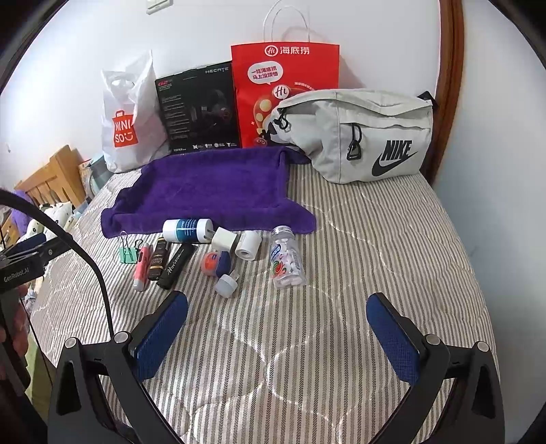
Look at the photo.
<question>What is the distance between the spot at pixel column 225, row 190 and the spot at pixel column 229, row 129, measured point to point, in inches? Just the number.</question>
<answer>7.8</answer>
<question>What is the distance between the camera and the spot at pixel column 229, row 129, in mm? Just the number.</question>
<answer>468</answer>
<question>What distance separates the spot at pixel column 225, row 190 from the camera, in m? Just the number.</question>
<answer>0.382</answer>
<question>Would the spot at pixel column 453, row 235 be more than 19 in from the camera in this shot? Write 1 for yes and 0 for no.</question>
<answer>0</answer>
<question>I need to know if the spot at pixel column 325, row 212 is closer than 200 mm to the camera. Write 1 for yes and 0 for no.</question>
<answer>0</answer>
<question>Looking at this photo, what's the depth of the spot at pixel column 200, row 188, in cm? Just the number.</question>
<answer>39.3</answer>
